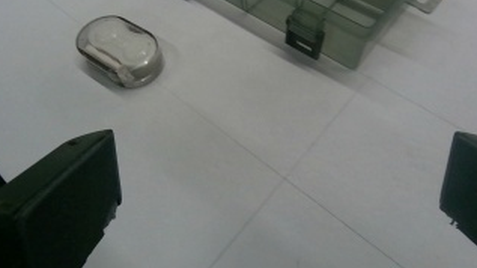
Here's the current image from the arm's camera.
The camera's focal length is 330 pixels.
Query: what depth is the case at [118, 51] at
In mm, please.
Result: 222 mm or so.
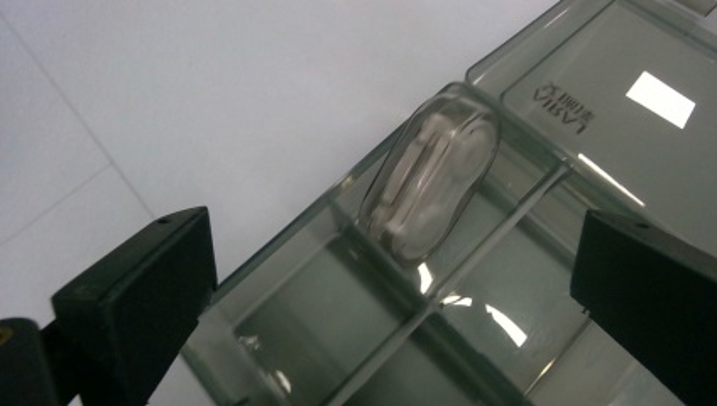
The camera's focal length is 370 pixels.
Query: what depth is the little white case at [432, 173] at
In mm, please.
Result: 121 mm or so.
